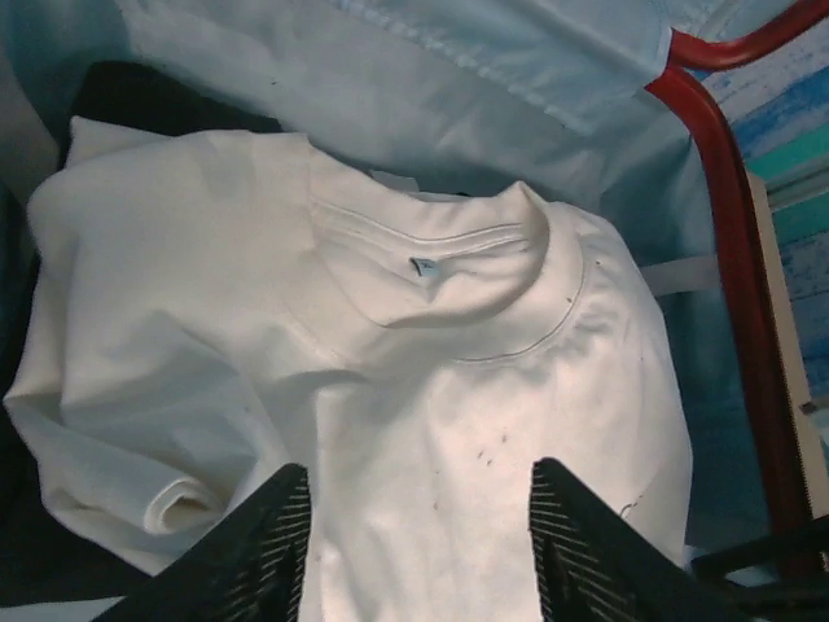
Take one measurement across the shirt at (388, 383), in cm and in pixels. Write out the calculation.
True size ≈ 30.8 cm
Edges: (23, 357), (680, 405)
Size in the image = √((680 - 23)² + (405 - 357)²) = 659 px
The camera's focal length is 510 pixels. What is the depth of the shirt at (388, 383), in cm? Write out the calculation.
Distance from the camera = focal length × true size / size in the image = 510 × 30.8 / 659 = 23.8 cm
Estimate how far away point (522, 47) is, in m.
0.310
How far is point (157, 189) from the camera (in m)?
0.178
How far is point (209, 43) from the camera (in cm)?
28.4
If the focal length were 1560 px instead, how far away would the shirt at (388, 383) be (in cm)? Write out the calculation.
Distance from the camera = focal length × true size / size in the image = 1560 × 30.8 / 659 = 72.9 cm
